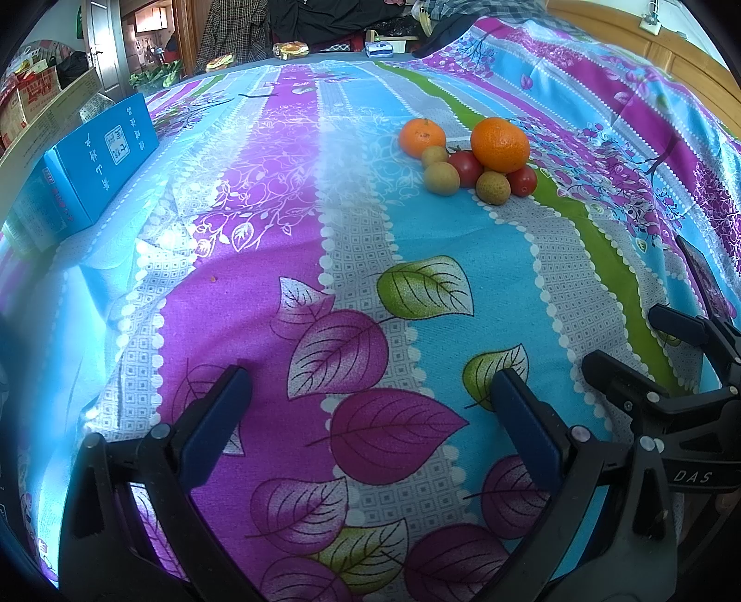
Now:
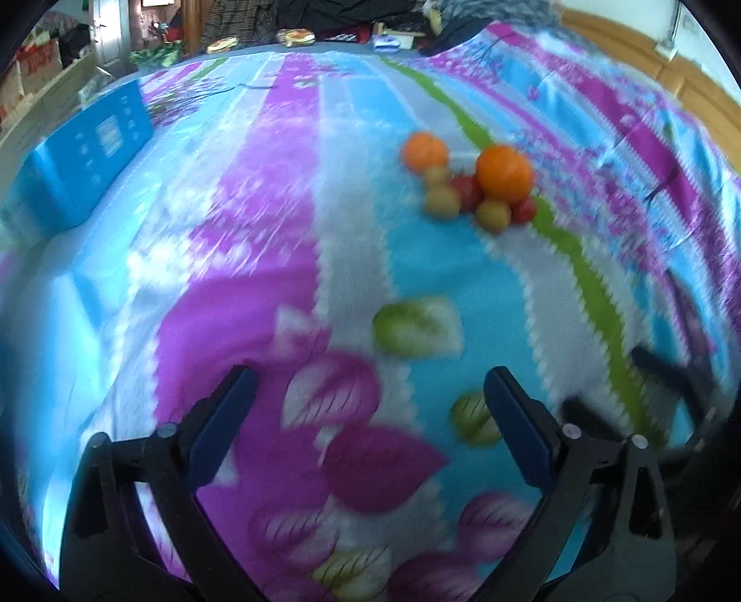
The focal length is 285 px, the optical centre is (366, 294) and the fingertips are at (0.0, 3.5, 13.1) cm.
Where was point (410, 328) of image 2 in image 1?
[414, 289]
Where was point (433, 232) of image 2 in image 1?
[434, 205]
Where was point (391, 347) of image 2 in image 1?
[396, 311]
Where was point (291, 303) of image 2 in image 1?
[293, 276]
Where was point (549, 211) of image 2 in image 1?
[550, 182]
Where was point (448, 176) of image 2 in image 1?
[446, 153]
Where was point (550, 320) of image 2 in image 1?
[561, 280]
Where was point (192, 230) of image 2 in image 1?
[197, 217]
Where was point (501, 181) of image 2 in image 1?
[497, 150]
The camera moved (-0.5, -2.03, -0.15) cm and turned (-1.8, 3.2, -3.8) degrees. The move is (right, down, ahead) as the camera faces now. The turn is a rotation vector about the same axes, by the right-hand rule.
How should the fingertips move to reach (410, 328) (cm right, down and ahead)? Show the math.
Match in image 1: (414, 289)
Lens distortion: small
Corrected for the turn = (414, 289) rotated by (1.8, -3.2, 3.8) degrees = (398, 283)
Parallax in y = 283 − 328 = -45 px
Pixels from centre = 283 − 294 = -11 px
Depth = (focal length × move down − pixels from centre × move ahead) ÷ parallax = (285 × (-2.03) − (-11) × (-0.15)) ÷ (-45) = (-578.55 − 1.65) ÷ (-45) = -580.2 ÷ (-45) = 12.9 cm
Right of the camera = (x − centre x) × depth ÷ focal length = (410 − 366) × 12.9 ÷ 285 = 2.0 cm
Down from the camera = (y − centre y) × depth ÷ focal length = (328 − 294) × 12.9 ÷ 285 = 1.5 cm
Offset = (right, down, depth) − fingertips = (2.0, 1.5, 12.9) − (0.0, 3.5, 13.1) = (2.0, -2.0, -0.2) cm
If I closed now, would that point be between the fingertips? no
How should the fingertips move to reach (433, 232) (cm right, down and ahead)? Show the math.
Match in image 1: (434, 205)
Lens distortion: small
Corrected for the turn = (434, 205) rotated by (1.8, -3.2, 3.8) degrees = (424, 200)
Parallax in y = 200 − 232 = -32 px
Pixels from centre = 200 − 294 = -94 px
Depth = (focal length × move down − pixels from centre × move ahead) ÷ parallax = (285 × (-2.03) − (-94) × (-0.15)) ÷ (-32) = (-578.55 − 14.1) ÷ (-32) = -592.65 ÷ (-32) = 18.5 cm
Right of the camera ≈ 4.5 cm
Down from the camera ≈ -4.1 cm
Offset = (right, down, depth) − fingertips = (4.5, -4.1, 18.5) − (0.0, 3.5, 13.1) = (4.5, -7.6, 5.4) cm
If I closed now, would that point be between the fingertips? no
